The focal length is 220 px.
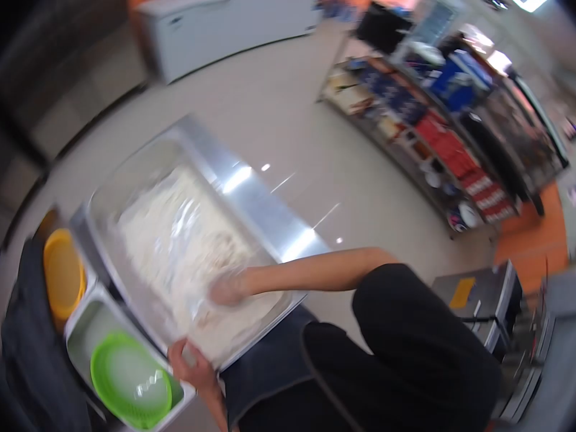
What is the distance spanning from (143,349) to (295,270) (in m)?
0.361

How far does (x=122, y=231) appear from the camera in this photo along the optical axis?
19.74 inches

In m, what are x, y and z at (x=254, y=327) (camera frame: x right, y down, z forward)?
(-0.076, 0.242, 0.438)

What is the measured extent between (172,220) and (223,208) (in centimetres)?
15.4

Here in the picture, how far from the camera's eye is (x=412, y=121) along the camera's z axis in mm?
1369

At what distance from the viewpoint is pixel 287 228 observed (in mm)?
631

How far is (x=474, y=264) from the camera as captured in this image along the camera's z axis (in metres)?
1.571

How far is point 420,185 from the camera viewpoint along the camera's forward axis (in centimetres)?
175.7

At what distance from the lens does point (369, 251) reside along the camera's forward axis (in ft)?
1.103

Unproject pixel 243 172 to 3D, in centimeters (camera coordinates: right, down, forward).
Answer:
(-13.6, -13.1, 65.8)

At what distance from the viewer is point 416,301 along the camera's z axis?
21.5 centimetres

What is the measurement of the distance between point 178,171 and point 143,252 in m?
0.252

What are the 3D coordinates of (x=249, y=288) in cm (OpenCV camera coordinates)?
(-6.5, 11.9, 35.0)

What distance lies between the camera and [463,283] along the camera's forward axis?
104.6 centimetres

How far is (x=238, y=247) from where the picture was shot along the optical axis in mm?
556
